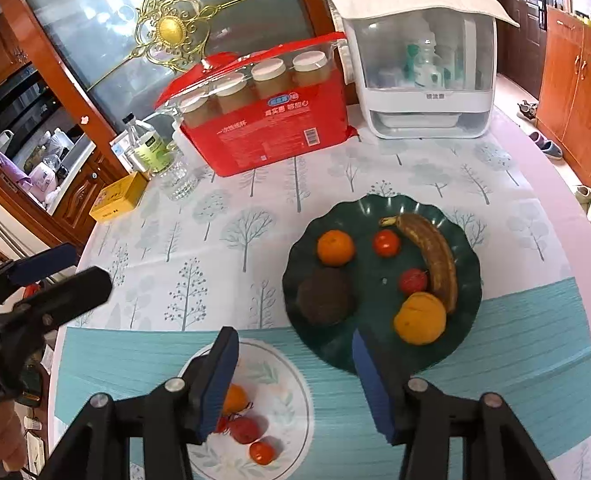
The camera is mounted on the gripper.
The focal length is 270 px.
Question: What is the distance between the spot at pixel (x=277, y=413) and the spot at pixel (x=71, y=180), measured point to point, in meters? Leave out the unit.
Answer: 1.662

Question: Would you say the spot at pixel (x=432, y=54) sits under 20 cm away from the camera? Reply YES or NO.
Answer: NO

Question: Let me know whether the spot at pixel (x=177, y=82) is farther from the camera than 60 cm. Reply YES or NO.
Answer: NO

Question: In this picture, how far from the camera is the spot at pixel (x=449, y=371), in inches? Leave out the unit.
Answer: 9.2

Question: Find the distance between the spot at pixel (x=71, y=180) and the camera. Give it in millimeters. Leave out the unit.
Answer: 1138

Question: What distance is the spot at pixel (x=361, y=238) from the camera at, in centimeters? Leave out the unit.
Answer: 35.5

